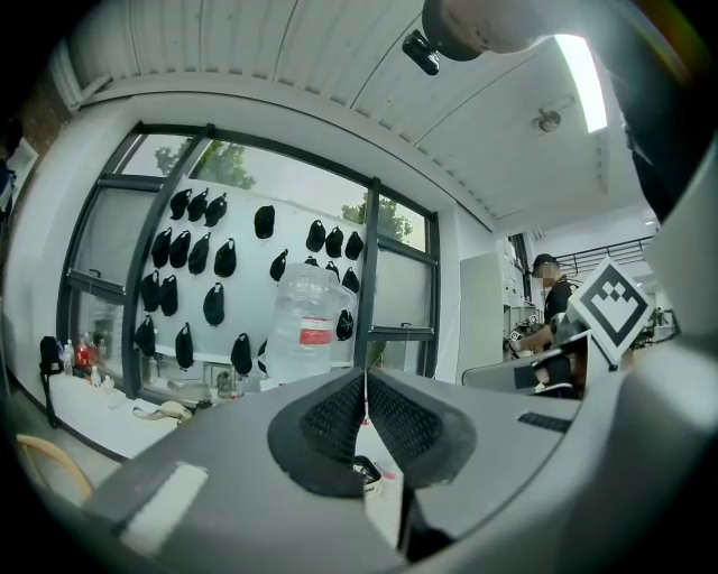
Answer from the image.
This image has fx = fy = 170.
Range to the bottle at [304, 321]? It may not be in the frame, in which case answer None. roughly 575 mm
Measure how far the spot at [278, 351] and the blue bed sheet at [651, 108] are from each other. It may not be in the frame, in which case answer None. None
